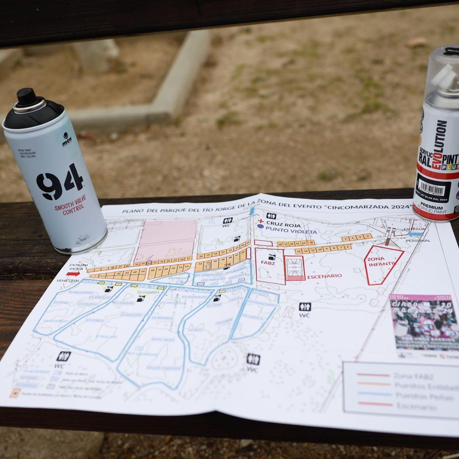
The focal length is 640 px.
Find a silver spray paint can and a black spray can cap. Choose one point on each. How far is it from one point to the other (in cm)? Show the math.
Silver spray paint can: pixel (448, 130), depth ≈ 64.6 cm
Black spray can cap: pixel (31, 110), depth ≈ 64.8 cm
Difference across the image ≈ 41.9 cm
Depth difference = 64.8 − 64.6 = 0.2 cm
Straight-line distance = √(difference across the image² + depth difference²) = √(41.9² + 0.2²) = 41.9 cm
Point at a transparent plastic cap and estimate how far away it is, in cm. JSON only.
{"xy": [456, 76], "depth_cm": 63.6}
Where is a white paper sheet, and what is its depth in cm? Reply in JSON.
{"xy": [267, 322], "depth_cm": 62.7}
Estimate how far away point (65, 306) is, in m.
0.671
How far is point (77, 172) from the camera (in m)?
0.700
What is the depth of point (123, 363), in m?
0.605
